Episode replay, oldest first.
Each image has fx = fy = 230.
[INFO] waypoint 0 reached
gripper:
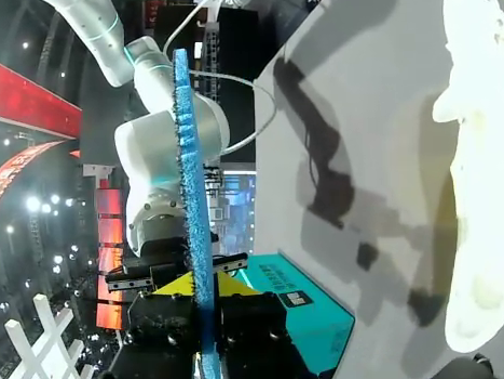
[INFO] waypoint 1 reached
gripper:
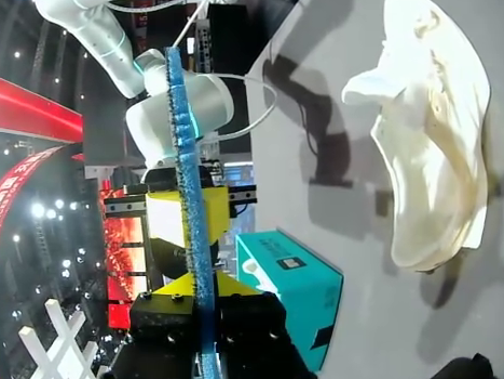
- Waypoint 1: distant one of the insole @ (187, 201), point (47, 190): Point (47, 190).
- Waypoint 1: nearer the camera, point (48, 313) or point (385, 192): Point (385, 192).
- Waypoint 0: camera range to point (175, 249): 19.6cm.
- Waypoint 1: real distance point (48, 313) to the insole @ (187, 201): 595.6cm.
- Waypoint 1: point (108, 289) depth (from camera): 535.2cm.
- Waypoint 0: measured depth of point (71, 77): 363.4cm.
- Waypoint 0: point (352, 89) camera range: 34.1cm.
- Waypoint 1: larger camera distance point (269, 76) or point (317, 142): Point (269, 76).
